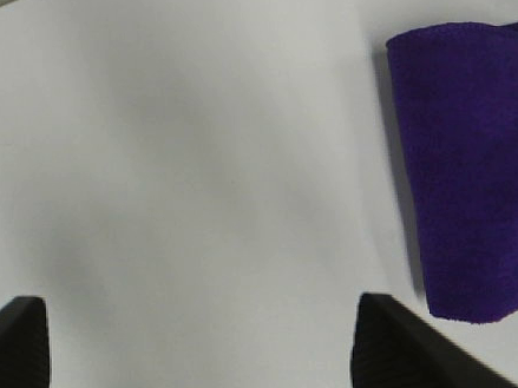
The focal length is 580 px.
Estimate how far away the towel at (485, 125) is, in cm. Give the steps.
Real size ≈ 13.3 cm
Endpoints: (475, 22), (505, 317)
Apparent size = √((505 − 475)² + (317 − 22)²) = 297 px
Depth = focal length × real size / apparent size = 580 × 13.3 / 297 = 26.0 cm
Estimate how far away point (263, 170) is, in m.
0.268
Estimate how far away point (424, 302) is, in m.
0.269
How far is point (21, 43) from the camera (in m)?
0.264
